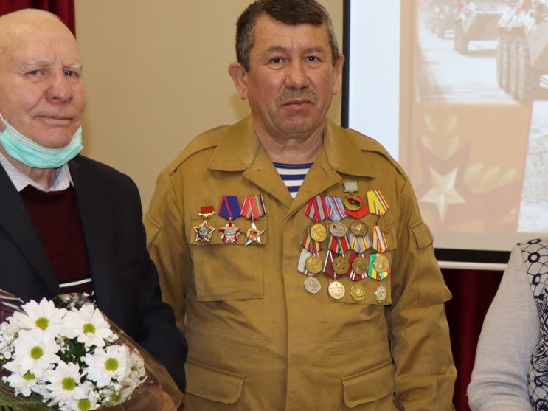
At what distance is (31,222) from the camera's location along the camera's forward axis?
1889 millimetres

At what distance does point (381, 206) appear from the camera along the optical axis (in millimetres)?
2303

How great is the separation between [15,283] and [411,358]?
0.90m

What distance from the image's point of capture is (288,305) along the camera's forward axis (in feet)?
7.21

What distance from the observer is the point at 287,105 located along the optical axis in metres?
2.21

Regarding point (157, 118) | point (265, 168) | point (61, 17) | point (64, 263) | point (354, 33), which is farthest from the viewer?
point (157, 118)

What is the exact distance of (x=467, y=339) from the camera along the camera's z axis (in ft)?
15.8

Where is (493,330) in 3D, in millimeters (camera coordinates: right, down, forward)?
(381, 217, 1830)

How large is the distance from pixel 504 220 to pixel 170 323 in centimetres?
237

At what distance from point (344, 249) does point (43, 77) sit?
0.70 m

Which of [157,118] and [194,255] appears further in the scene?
[157,118]

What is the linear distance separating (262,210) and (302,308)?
0.73ft

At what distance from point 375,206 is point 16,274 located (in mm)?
798

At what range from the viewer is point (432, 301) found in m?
2.36

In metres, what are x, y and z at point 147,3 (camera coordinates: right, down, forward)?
(-0.59, -0.95, 5.13)

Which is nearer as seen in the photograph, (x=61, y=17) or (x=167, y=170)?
(x=167, y=170)

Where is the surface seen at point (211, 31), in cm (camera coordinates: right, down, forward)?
(-29, -81, 506)

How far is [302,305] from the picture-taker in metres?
2.19

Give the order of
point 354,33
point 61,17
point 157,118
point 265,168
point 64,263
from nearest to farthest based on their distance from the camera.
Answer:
1. point 64,263
2. point 265,168
3. point 61,17
4. point 354,33
5. point 157,118

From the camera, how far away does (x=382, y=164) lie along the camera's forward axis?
2.40 m

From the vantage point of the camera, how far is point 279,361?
7.17 feet

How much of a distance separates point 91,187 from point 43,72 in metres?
0.23

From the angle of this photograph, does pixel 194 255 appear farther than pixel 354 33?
No
